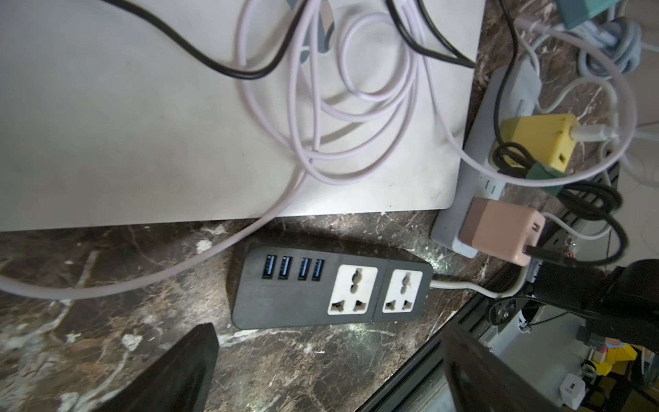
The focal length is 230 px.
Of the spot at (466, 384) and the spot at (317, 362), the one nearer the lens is the spot at (466, 384).
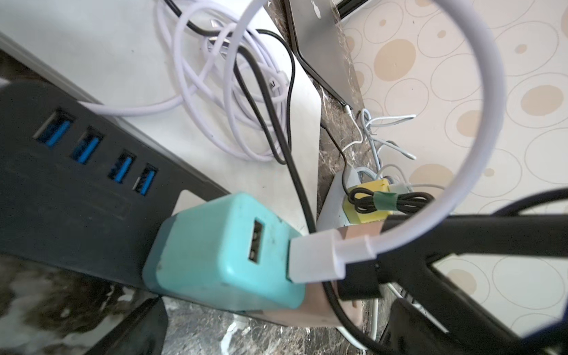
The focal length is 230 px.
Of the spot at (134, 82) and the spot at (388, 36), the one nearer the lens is the spot at (134, 82).
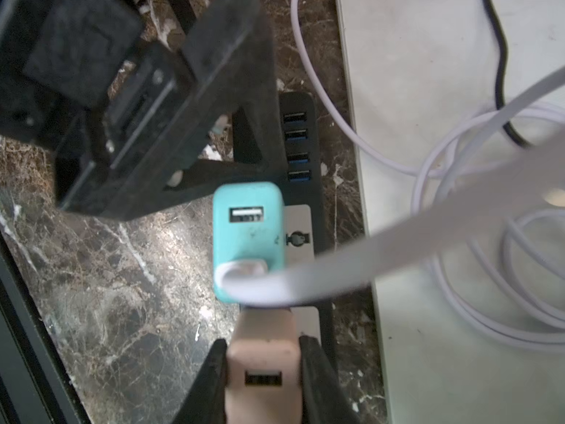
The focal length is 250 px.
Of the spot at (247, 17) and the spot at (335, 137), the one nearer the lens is the spot at (247, 17).
